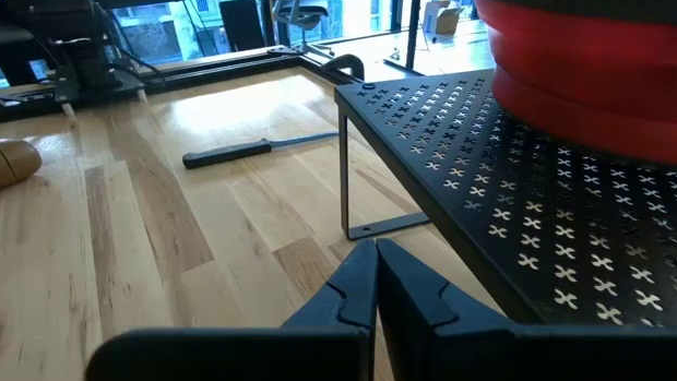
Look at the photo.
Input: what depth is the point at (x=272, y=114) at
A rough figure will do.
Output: 0.56m
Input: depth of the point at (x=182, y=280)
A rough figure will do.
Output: 0.29m
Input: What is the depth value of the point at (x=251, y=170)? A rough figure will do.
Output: 0.42m
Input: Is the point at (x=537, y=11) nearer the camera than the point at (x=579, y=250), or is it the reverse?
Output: the point at (x=579, y=250)
